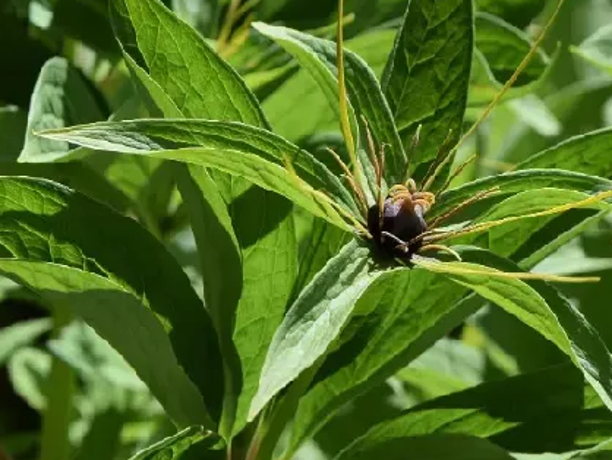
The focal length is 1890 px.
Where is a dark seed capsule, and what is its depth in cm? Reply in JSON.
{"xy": [397, 227], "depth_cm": 28.7}
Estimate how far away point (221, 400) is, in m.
0.31
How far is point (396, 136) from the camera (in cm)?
30.4
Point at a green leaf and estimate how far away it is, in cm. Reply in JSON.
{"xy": [587, 425], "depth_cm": 31.2}
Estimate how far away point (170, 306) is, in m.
0.31
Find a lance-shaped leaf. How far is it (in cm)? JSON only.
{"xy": [226, 157], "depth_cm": 26.9}
